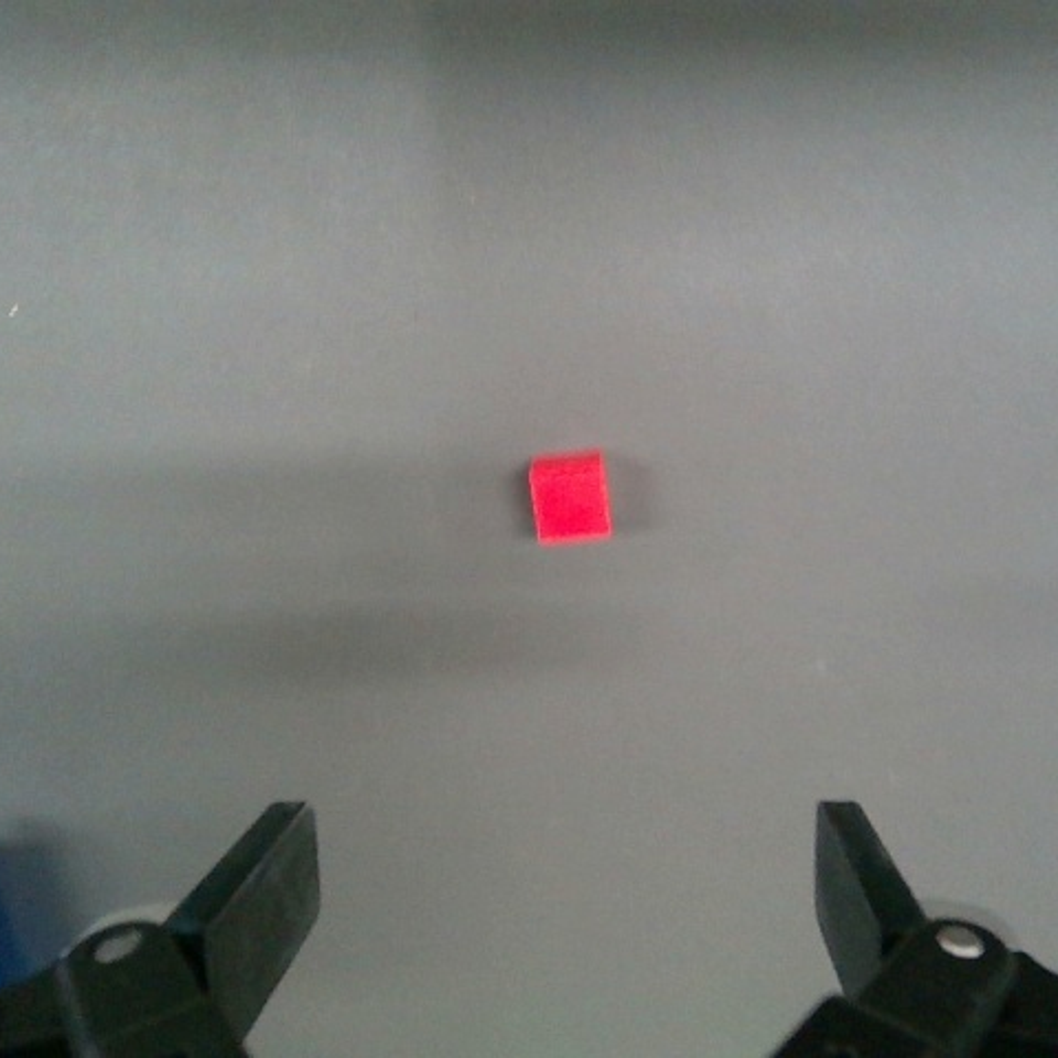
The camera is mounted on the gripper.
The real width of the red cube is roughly 1.4 inches.
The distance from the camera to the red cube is 16.4 inches.
